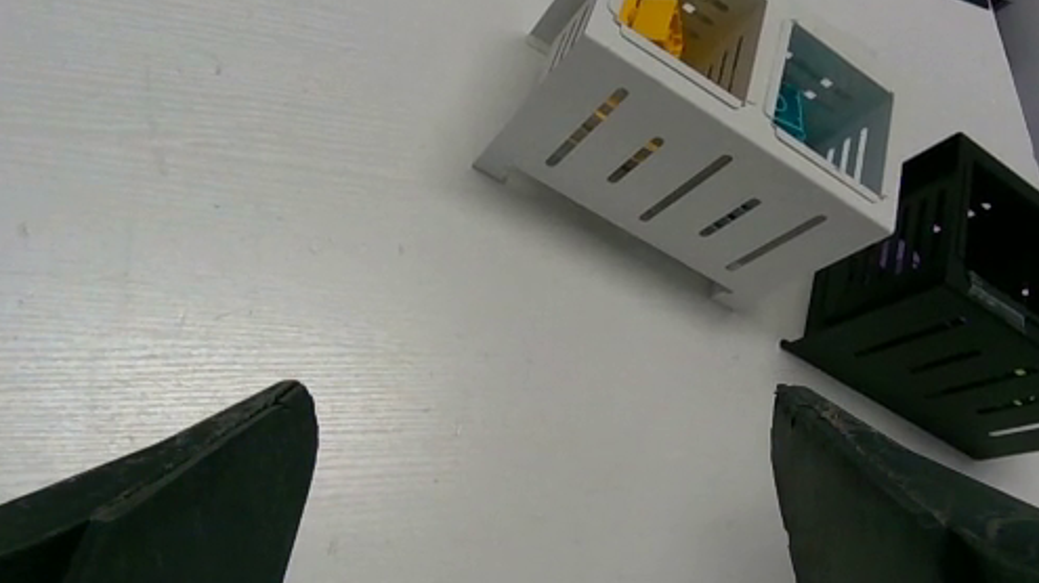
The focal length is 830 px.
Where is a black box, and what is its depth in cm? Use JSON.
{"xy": [937, 321], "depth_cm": 45.8}
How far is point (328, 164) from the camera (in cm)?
42.4
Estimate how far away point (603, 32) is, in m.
0.362
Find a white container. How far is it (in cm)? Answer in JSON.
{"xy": [666, 143], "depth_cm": 40.6}
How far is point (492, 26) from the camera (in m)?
0.501
